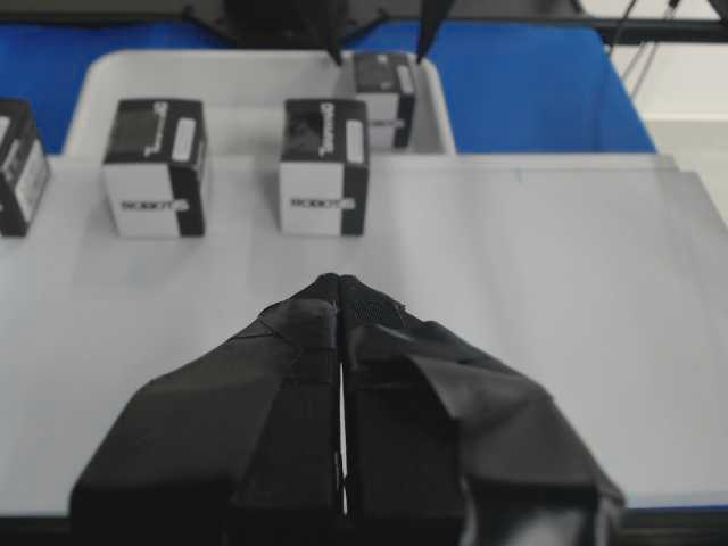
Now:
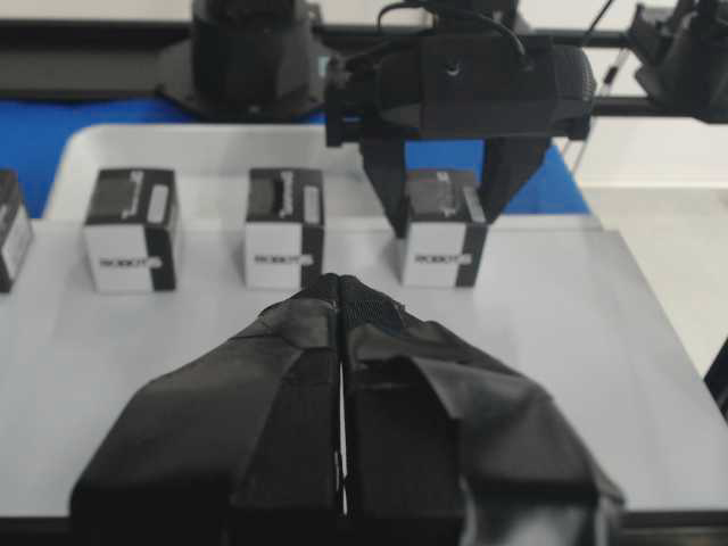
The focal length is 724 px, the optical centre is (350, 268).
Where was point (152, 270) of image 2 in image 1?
[179, 213]
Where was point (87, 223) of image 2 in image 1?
[106, 161]
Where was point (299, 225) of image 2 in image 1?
[340, 166]
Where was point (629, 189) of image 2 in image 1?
[679, 121]
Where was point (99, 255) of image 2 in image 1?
[120, 197]
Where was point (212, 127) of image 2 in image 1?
[243, 53]
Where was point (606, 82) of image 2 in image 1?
[671, 4]
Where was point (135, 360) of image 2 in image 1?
[161, 313]
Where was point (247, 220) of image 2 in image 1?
[282, 159]
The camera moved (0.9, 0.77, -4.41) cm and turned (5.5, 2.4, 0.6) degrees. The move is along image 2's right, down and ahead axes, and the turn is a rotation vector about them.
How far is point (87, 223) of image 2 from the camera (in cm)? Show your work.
Same point in image 1: (106, 161)
Lens distortion: small
Corrected for the turn = (106, 161) rotated by (-5.5, -2.4, -0.6) degrees = (73, 233)
Shift in x = 73 − 87 = -14 px
Pixels from centre = 73 − 350 = -277 px
Depth = (focal length × move right − pixels from centre × move ahead) / shift = (724 × 0.9 − (-277) × (-4.41)) / (-14) = (651.6 − 1221.57) / (-14) = -569.97 / (-14) = 40.7 cm
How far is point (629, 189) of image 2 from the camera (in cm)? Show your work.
Same point in image 1: (679, 121)
Lens distortion: small
Corrected for the turn = (679, 121) rotated by (-5.5, -2.4, -0.6) degrees = (637, 191)
Shift in x = 637 − 629 = 8 px, too small to triangulate
Estimated depth ≈ 208.7 cm
